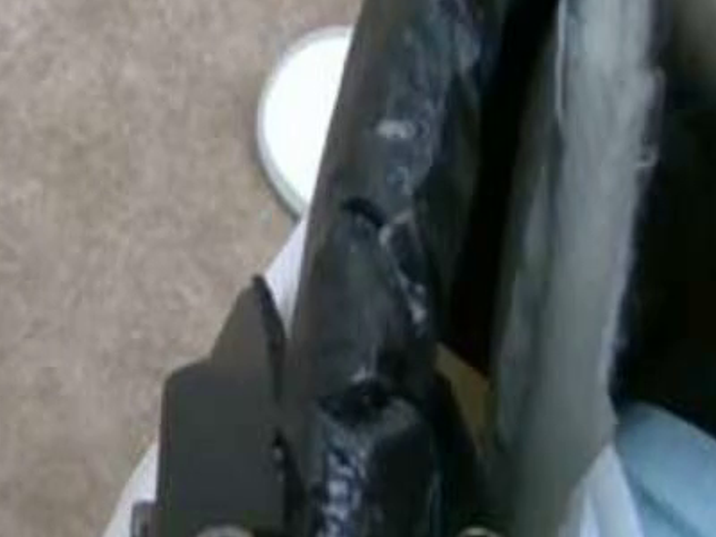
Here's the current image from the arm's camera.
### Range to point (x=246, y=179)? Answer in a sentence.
From the lens, point (x=246, y=179) is about 60.2 cm away.

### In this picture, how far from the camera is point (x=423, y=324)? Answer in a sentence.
The camera is separated from point (x=423, y=324) by 10.9 cm.

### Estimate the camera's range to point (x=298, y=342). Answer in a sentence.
Point (x=298, y=342) has a depth from the camera of 10.9 cm.

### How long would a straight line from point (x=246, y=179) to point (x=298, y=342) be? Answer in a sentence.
Measured point to point, point (x=246, y=179) and point (x=298, y=342) are 50.2 cm apart.

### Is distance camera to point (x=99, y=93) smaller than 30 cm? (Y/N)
N

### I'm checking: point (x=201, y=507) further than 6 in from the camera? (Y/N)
N

